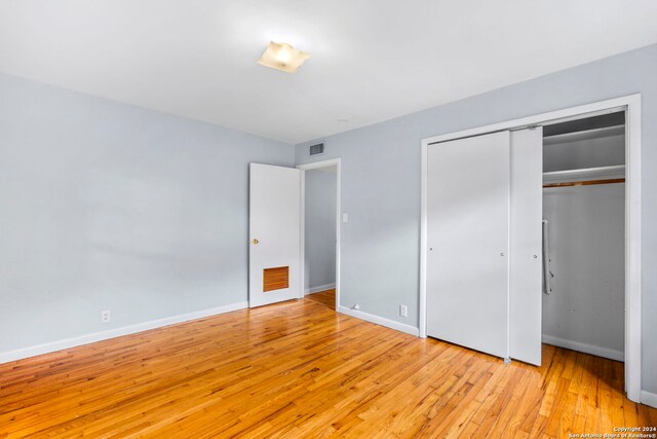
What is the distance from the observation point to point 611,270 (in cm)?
285

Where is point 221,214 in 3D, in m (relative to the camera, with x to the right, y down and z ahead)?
(-1.44, -0.07, 4.09)

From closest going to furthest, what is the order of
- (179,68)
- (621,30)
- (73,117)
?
1. (621,30)
2. (179,68)
3. (73,117)

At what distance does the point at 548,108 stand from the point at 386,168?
1.65 meters

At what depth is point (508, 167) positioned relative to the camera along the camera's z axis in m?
2.77

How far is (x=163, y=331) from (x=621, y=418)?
4.01 meters

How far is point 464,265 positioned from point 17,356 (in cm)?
422

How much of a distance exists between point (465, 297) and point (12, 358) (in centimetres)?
421

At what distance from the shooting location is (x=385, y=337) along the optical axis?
331 cm

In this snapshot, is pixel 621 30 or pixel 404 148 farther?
pixel 404 148

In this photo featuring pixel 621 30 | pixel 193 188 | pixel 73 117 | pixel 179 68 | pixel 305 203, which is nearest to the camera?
pixel 621 30

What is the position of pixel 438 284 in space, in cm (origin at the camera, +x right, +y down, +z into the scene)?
(117, 68, 322)

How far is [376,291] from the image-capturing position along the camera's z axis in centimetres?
377

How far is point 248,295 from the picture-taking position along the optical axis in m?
4.34

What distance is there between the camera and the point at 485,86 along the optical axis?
2824mm

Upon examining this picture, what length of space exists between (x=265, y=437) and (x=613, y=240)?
3372mm

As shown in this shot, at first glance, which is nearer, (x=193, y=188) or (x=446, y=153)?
(x=446, y=153)

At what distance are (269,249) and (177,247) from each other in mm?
1258

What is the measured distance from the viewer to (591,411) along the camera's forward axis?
2.03 m

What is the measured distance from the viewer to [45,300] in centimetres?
286

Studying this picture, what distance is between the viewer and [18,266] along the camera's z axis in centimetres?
274

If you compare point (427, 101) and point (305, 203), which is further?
point (305, 203)

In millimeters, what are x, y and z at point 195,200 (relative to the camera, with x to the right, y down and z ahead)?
(-1678, -233, 3848)
